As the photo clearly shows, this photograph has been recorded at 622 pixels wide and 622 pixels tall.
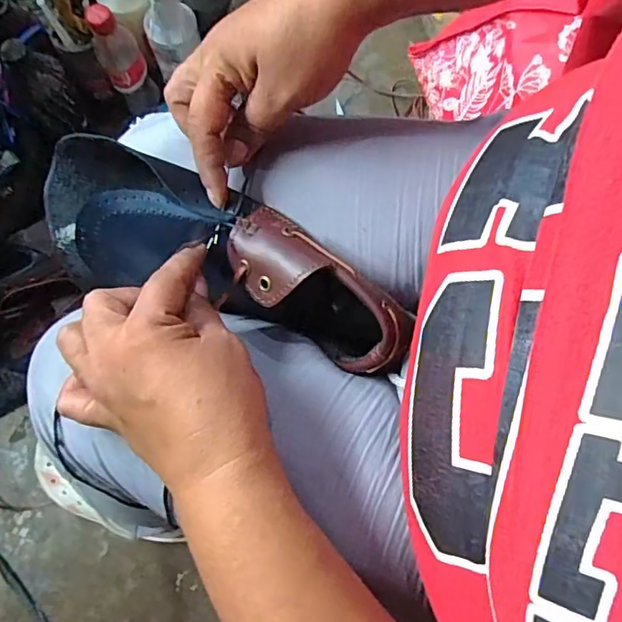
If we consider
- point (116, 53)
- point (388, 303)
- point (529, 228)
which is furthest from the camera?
point (116, 53)

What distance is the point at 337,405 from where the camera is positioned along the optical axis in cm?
30.3

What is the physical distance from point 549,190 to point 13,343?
0.727 metres

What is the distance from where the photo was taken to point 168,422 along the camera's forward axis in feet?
0.785

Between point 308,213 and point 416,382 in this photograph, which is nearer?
point 416,382

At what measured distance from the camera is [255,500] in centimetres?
22.9

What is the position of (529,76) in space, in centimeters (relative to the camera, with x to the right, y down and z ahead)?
(18.3, -19.6, 44.5)

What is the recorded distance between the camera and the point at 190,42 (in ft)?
2.291

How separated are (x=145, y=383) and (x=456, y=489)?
0.462ft

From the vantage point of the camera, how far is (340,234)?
31.9cm

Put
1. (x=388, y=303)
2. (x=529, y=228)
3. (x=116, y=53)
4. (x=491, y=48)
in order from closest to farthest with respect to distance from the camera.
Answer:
(x=529, y=228)
(x=388, y=303)
(x=491, y=48)
(x=116, y=53)

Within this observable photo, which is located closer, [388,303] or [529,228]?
[529,228]

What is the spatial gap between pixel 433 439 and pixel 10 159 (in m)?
0.728

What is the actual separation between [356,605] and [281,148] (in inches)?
9.71

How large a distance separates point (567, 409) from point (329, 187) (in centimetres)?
21.2

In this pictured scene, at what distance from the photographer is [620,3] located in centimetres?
32.9

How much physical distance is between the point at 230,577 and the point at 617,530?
0.151 meters

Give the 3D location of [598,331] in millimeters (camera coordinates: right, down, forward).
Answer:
(77, 5, 141)

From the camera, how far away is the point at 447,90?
539 mm

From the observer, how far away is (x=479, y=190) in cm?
23.3

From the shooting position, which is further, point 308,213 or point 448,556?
point 308,213

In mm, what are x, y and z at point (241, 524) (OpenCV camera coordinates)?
(-29, 90, 222)

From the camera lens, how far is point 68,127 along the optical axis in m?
0.738
